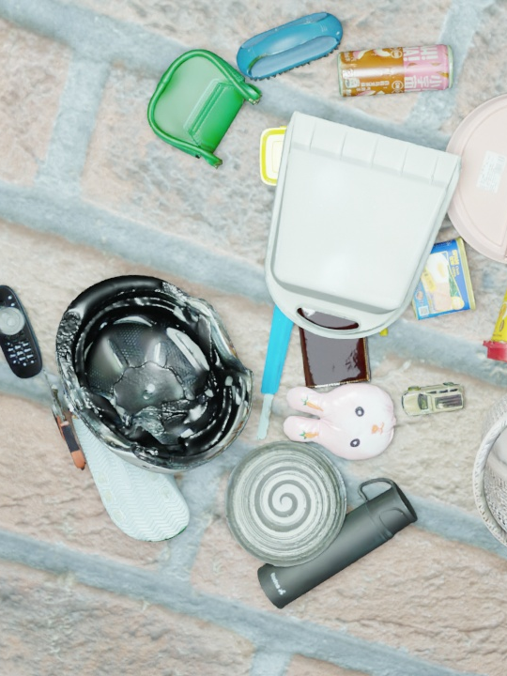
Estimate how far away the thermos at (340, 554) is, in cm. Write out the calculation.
Opposite edges: (262, 589), (402, 491)
True span across the view ≈ 25.1 cm
Apparent span = √((402 − 262)² + (589 − 491)²) = 171 px
Focal length ≈ 860 px
Depth = focal length × true span / apparent span = 860 × 25.1 / 171 = 126.2 cm
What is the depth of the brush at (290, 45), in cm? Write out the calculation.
Opposite edges: (237, 66), (341, 24)
True span across the view ≈ 14.4 cm
Apparent span = √((341 − 237)² + (66 − 24)²) = 112 px
Depth = focal length × true span / apparent span = 860 × 14.4 / 112 = 110.6 cm
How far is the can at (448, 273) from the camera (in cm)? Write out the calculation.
Opposite edges: (436, 243), (449, 313)
True span across the view ≈ 9.8 cm
Apparent span = √((449 − 436)² + (313 − 243)²) = 71 px
Depth = focal length × true span / apparent span = 860 × 9.8 / 71 = 118.7 cm
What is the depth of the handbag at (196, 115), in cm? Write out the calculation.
Opposite edges: (223, 59), (171, 145)
True span across the view ≈ 13.2 cm
Apparent span = √((223 − 171)² + (145 − 59)²) = 100 px
Depth = focal length × true span / apparent span = 860 × 13.2 / 100 = 113.5 cm
